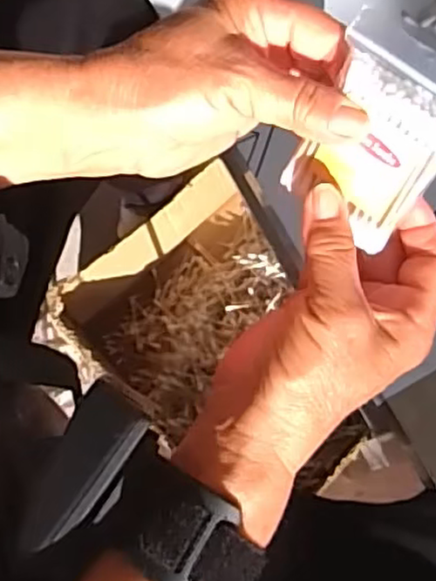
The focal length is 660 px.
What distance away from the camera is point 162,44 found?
0.246 meters

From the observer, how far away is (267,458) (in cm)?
26.1

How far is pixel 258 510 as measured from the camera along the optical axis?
10.18 inches

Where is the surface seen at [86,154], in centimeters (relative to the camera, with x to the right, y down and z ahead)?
(-5.2, -5.5, 26.8)

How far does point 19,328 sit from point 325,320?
0.225 meters

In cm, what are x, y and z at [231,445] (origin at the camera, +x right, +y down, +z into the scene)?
(0.6, 5.8, 26.4)

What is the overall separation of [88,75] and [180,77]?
0.036 m

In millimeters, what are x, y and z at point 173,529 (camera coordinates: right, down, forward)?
(-14, 82, 251)

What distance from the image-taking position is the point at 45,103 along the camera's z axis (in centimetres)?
25.4

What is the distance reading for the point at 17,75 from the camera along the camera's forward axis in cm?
25.3

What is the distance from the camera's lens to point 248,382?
27.1 centimetres

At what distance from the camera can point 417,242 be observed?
29.6cm

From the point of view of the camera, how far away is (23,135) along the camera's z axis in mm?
260

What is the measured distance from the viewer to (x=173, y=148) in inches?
10.62
